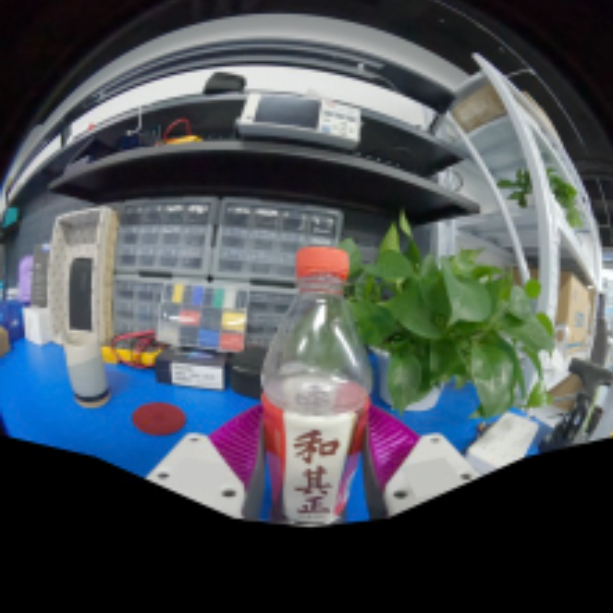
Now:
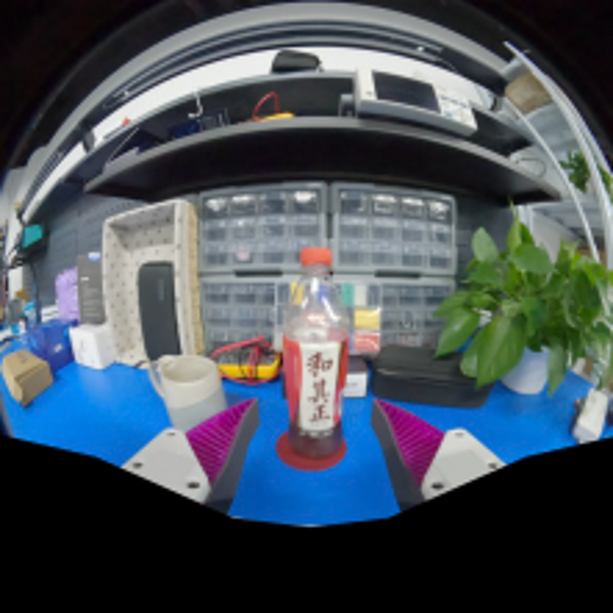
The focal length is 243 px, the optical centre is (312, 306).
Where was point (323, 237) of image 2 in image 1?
[207, 245]
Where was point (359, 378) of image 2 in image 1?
[216, 372]
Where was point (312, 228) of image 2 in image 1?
[199, 238]
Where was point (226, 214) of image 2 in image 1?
[139, 222]
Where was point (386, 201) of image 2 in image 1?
[269, 214]
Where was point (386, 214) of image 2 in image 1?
[267, 227]
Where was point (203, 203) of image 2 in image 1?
[125, 211]
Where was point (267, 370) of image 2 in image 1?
[149, 357]
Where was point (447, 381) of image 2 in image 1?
hidden
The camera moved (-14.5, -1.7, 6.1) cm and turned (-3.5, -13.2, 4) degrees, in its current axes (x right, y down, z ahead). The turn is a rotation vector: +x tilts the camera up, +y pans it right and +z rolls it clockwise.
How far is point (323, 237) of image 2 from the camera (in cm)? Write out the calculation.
Match in image 1: (207, 245)
Lens distortion: too large to triangulate
Depth by eye ≈ 46.0 cm
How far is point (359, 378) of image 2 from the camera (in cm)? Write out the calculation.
Match in image 1: (216, 372)
Lens distortion: too large to triangulate
Depth by eye ≈ 37.7 cm
